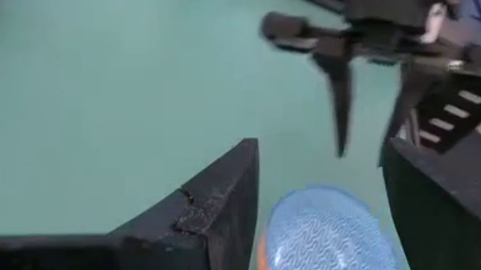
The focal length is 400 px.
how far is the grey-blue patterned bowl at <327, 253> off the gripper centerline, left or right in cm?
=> right: 2.6 centimetres
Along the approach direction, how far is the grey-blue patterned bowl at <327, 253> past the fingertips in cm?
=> 18.9 centimetres
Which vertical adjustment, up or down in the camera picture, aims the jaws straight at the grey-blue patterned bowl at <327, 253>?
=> down
